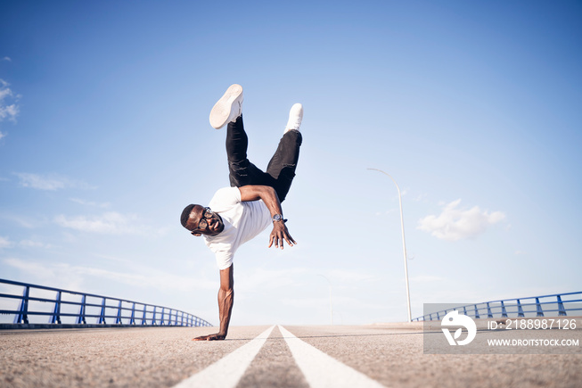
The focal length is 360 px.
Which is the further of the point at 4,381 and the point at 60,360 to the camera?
the point at 60,360

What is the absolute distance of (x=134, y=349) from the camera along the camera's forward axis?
3.19 m

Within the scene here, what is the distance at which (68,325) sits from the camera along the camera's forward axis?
36.9ft

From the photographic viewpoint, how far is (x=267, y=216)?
5.24 meters

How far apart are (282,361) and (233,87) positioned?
3839mm

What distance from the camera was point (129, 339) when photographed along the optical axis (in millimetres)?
5061

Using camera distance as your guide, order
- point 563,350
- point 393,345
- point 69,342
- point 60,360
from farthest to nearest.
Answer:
point 69,342
point 393,345
point 563,350
point 60,360

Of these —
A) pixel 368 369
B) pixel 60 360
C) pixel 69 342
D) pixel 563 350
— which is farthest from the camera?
pixel 69 342

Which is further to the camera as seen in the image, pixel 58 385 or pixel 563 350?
pixel 563 350

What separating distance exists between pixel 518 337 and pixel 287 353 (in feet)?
12.5

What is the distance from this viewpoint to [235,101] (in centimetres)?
479

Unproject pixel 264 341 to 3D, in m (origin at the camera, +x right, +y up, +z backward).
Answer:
(-0.34, -1.83, -4.41)

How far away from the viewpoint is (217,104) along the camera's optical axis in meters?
4.81

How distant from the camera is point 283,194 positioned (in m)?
5.64

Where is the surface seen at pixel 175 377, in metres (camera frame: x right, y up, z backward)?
(-0.55, -0.87, -1.67)

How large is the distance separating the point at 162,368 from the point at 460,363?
1.72 metres

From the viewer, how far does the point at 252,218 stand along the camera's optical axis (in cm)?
497

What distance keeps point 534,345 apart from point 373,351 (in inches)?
68.7

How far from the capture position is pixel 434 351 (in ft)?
9.39

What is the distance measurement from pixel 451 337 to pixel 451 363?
2750 millimetres

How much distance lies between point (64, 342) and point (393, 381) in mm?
4300

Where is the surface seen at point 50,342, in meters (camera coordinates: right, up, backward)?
(-3.05, -1.87, -4.40)

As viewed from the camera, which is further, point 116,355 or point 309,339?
point 309,339
